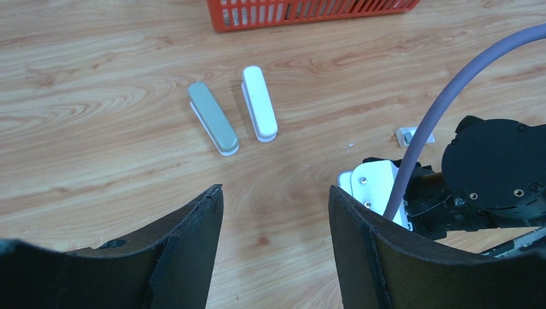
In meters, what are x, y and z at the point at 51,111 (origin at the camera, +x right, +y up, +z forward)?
(-0.322, 0.066, 0.390)

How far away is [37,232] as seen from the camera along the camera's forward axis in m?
0.343

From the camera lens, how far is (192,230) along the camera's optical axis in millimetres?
92

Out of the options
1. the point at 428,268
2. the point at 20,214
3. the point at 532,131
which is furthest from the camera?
the point at 20,214

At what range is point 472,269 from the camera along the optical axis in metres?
0.044

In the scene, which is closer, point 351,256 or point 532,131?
point 351,256

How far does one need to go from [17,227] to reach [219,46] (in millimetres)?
372

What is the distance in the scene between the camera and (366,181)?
0.730 ft

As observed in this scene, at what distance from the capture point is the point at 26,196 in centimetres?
35.3

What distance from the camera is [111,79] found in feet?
1.366

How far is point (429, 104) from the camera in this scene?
0.477 metres

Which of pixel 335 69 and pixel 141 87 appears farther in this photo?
pixel 335 69

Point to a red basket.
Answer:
(310, 12)

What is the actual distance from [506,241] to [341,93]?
339 mm

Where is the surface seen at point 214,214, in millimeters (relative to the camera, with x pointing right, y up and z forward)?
(-28, -25, 124)

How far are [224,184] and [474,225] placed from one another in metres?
0.289

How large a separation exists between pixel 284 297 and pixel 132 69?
15.70 inches

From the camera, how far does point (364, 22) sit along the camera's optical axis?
0.515 meters
